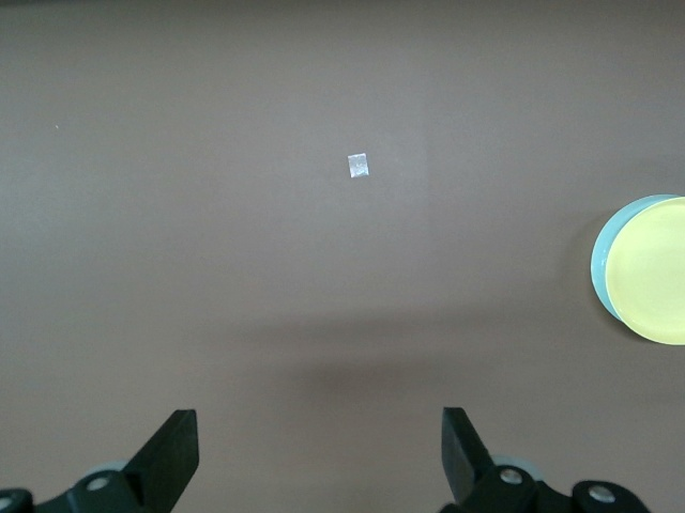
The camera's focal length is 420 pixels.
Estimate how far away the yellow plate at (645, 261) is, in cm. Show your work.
Real size: about 16.4 cm
Edge pixels: (645, 210), (645, 337)
Size in the image = 337 - 210 = 127 px
Depth = focal length * real size / size in the image = 420 * 16.4 / 127 = 54.2 cm
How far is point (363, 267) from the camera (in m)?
0.563
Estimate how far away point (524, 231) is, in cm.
54.7
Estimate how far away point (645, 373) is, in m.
0.554
